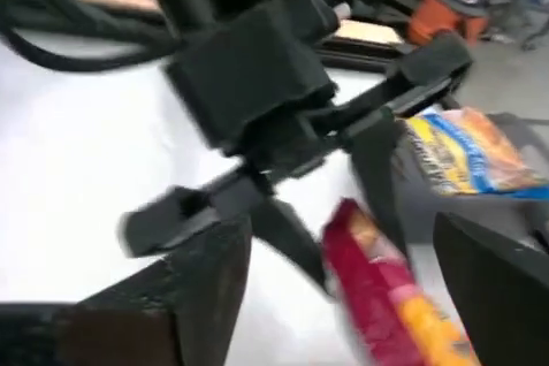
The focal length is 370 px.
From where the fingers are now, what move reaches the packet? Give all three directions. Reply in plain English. 1.7 cm right, 3.5 cm down and 1.3 cm forward.
